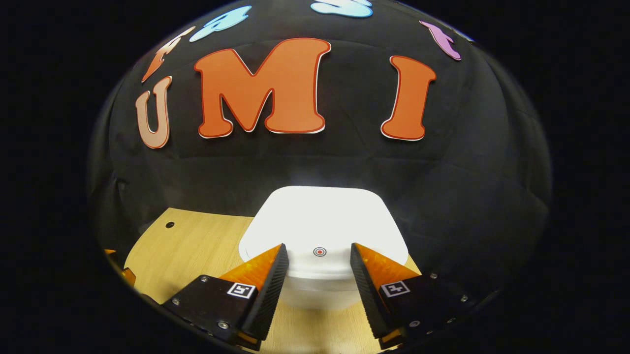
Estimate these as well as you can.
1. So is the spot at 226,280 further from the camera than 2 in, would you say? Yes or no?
yes
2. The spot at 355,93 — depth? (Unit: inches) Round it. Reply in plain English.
In camera coordinates, the spot at 355,93 has a depth of 12 in.
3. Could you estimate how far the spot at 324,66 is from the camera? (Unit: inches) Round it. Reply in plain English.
The spot at 324,66 sits 10 in from the camera.
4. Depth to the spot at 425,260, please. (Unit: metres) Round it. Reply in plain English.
Relative to the camera, the spot at 425,260 sits at a depth of 0.52 m.
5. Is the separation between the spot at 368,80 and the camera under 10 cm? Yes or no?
no
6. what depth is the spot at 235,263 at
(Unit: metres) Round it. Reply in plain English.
The camera is separated from the spot at 235,263 by 0.36 m.
